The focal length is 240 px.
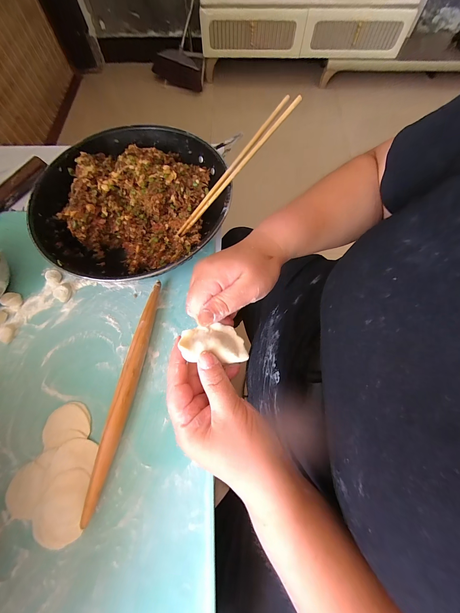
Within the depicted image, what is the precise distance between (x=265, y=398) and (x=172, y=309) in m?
0.206

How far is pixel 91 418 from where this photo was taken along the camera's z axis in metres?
0.337

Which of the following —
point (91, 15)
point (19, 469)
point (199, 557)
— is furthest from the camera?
point (91, 15)

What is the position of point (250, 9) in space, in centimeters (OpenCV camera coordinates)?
(11.2, -159.9, 126.9)

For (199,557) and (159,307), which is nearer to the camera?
(199,557)

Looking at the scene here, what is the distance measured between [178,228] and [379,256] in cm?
33.5

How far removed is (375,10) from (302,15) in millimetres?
369

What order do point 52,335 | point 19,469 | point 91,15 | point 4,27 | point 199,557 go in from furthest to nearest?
point 91,15, point 4,27, point 52,335, point 19,469, point 199,557

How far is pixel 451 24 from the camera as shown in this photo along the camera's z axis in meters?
1.461

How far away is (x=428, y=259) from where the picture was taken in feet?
0.495

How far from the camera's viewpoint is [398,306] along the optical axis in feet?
0.514

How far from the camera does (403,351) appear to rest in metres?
0.150

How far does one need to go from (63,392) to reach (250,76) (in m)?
2.075

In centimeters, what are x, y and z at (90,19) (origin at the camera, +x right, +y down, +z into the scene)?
(-92.2, -190.4, 156.3)

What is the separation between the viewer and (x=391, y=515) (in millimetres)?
133

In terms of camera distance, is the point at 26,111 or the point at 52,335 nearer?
the point at 52,335

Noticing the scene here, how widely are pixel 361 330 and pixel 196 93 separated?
208.9 cm

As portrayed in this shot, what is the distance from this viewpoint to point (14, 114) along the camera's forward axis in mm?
1212

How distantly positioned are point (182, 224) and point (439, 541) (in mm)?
444

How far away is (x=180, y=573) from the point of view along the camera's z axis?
0.278 m

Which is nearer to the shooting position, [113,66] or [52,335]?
[52,335]

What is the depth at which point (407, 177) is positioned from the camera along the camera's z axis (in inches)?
9.14

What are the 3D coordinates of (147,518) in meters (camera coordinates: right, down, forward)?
(-0.103, 0.266, 0.296)
